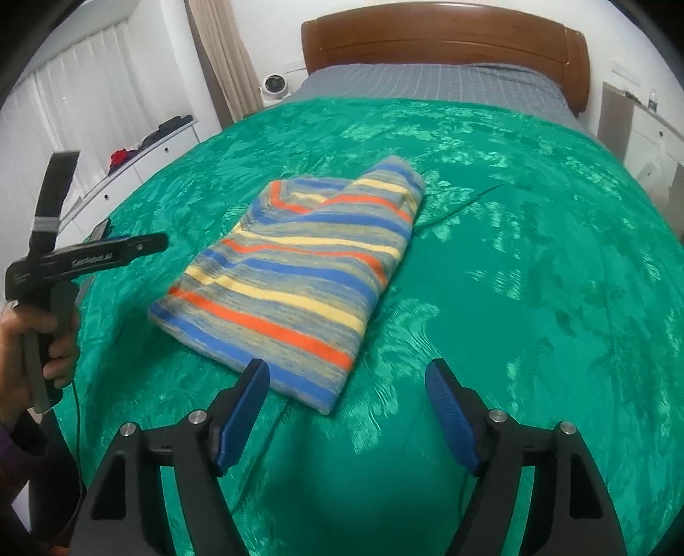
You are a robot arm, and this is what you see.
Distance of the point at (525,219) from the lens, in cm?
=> 23.6 cm
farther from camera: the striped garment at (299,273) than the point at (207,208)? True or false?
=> False
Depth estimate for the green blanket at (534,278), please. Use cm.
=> 18.8 cm
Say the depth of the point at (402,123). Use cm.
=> 51.0 cm
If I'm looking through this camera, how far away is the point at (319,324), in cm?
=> 17.3 cm
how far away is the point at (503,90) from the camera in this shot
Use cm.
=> 72.1 cm
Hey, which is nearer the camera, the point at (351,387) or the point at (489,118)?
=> The point at (351,387)
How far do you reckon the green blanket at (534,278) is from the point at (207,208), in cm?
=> 45.7 cm
